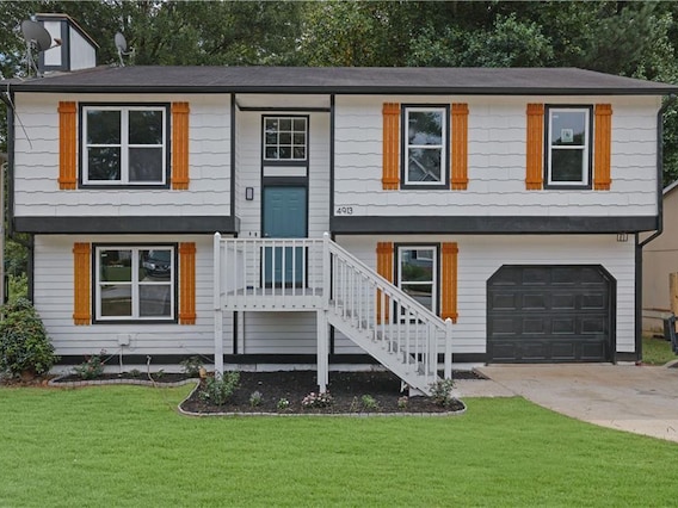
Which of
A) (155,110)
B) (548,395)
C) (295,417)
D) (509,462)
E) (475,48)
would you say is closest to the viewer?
(509,462)

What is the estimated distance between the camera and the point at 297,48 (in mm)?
22399

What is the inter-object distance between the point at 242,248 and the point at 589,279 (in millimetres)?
7174

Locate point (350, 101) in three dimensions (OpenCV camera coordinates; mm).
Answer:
(219, -2969, 10786)

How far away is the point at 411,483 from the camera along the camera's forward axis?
5167mm

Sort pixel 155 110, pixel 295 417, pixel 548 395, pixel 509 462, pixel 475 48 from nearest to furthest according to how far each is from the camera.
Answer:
pixel 509 462
pixel 295 417
pixel 548 395
pixel 155 110
pixel 475 48

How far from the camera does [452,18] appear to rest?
21273 millimetres

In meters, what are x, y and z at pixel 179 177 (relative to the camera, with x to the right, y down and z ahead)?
(-3.06, -1.48, 10.56)

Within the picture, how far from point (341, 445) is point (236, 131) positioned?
6.93 meters

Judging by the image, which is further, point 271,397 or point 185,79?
point 185,79

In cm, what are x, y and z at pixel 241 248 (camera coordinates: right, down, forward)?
(-186, -10, 1051)

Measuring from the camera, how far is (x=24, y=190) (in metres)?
10.4

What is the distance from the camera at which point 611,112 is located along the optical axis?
437 inches

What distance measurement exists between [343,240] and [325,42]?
513 inches

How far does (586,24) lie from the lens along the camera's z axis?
1973cm

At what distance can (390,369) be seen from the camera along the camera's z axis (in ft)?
29.5

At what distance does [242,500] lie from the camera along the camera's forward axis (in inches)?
187

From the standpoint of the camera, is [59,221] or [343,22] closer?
[59,221]

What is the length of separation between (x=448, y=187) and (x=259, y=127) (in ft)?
13.3

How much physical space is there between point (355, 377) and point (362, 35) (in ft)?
50.7

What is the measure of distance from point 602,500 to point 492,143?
24.9 feet

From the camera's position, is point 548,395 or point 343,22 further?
point 343,22

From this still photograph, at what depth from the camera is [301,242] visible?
9468 mm
